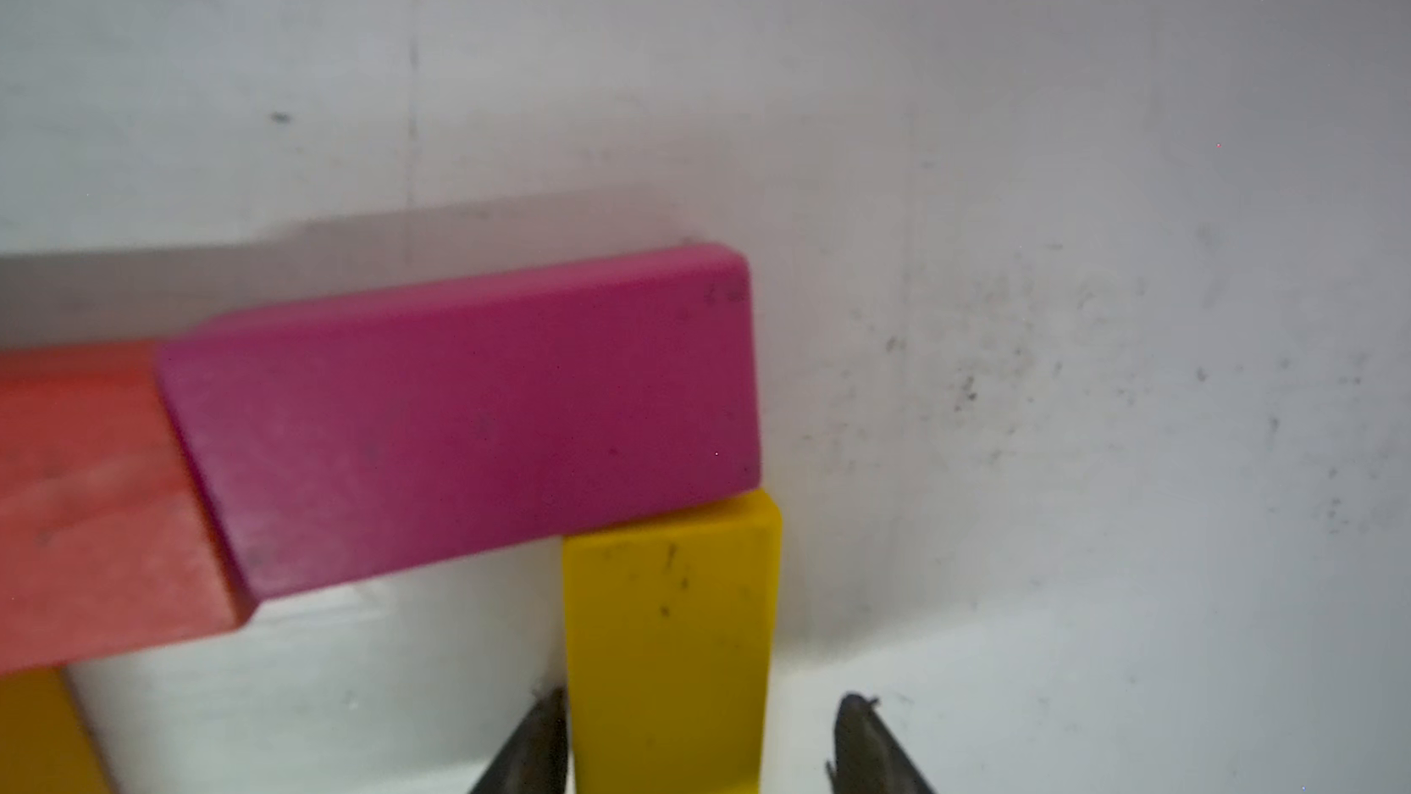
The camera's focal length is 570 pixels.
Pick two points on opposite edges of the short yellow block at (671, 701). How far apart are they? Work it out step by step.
Actual size ≈ 2.8 cm
Edges: (569, 701), (766, 701)
Size in pixels = 766 - 569 = 197 px
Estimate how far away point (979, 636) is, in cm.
11.1
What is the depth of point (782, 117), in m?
0.070
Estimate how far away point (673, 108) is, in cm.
6.6
